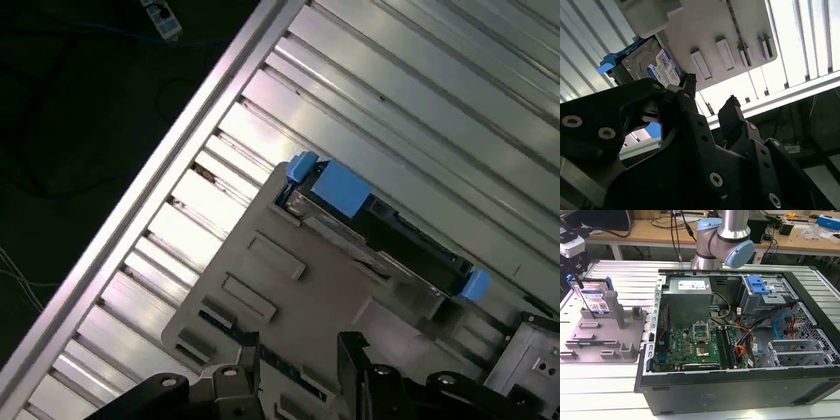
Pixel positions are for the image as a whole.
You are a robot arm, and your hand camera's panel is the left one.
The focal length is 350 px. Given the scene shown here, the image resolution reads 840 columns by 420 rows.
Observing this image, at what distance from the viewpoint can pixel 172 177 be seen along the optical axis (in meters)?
0.336

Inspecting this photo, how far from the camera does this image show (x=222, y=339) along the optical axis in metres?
0.322

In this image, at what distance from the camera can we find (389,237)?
0.181 m

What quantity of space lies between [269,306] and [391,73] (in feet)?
0.837

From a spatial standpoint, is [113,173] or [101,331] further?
[113,173]

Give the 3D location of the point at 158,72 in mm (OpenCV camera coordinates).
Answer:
(-403, -479, 1168)

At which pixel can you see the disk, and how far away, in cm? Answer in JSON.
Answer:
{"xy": [385, 237], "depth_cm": 18.1}

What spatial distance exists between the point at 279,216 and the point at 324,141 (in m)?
0.086

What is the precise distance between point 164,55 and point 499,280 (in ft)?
3.901

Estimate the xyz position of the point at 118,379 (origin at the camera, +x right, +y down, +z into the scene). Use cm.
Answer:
(-15.2, 15.8, 32.8)

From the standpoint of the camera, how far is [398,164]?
339 millimetres

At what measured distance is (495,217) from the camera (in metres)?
0.337

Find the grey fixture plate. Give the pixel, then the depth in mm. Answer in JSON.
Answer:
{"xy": [297, 298], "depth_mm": 324}

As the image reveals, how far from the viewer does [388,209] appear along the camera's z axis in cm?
18.2

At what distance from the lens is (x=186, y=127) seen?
337 millimetres

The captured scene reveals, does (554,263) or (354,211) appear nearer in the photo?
(354,211)

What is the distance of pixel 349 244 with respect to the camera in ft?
0.785

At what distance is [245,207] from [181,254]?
76 millimetres

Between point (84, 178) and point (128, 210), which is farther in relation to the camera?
point (84, 178)
